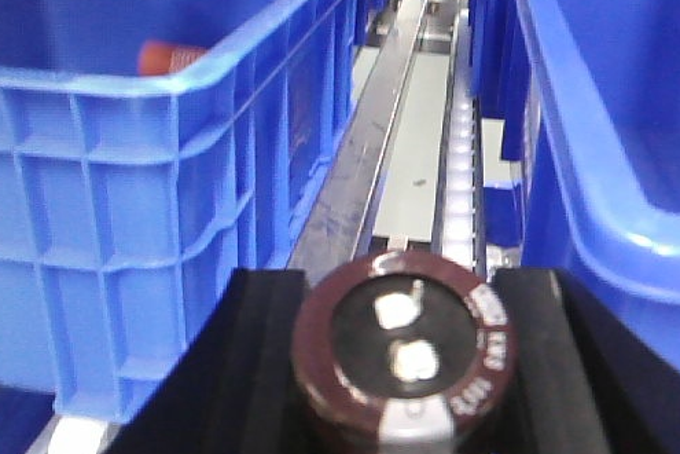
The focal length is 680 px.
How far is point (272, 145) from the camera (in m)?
0.364
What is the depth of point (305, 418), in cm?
8.0
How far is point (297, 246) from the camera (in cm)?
40.6
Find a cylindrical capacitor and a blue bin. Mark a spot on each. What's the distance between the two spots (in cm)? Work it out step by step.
Cylindrical capacitor: pixel (403, 348), depth ~ 8.3 cm
Blue bin: pixel (118, 190), depth ~ 25.3 cm
Offset in the image plane ~ 10.3 cm
Depth offset = 25.3 - 8.3 = 17.0 cm
Straight-line distance = sqrt(offset in the image plane**2 + depth offset**2) = sqrt(10.3**2 + 17.0**2) = 19.9 cm
